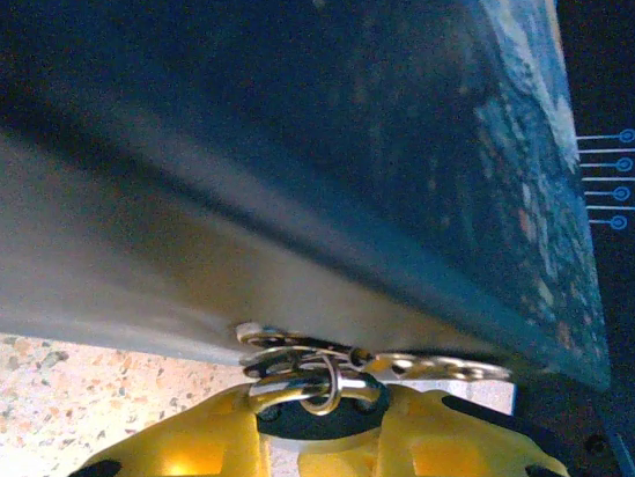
What's the depth of the padlock at column 309, row 419 in this frame? Tell me briefly.
The estimated depth of the padlock at column 309, row 419 from the camera is 8.4 cm.
What's the depth of point column 236, row 455 in this frame? Tell me briefly.
The estimated depth of point column 236, row 455 from the camera is 6.7 cm.
What's the depth of point column 577, row 13 in this frame? Tell me briefly.
The estimated depth of point column 577, row 13 from the camera is 62.3 cm.
What's the depth of point column 59, row 430 in this frame? Tell me briefly.
The estimated depth of point column 59, row 430 from the camera is 11.1 cm.
